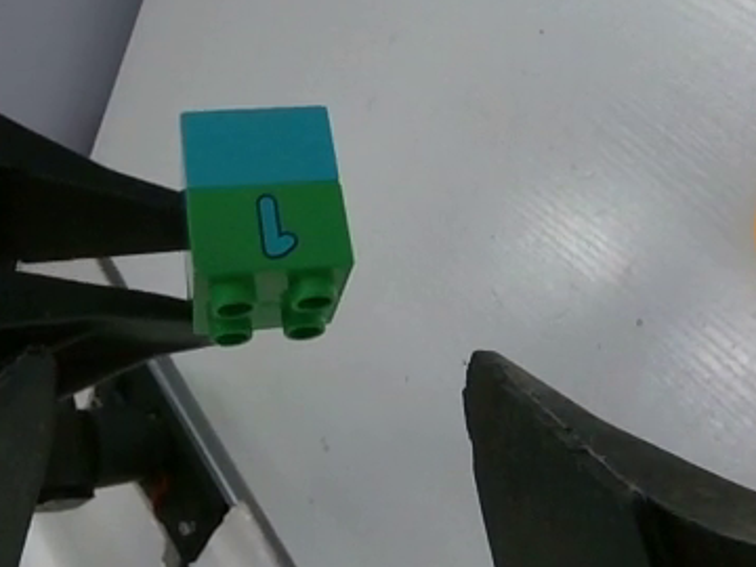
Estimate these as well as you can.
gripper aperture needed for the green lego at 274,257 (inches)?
1.2

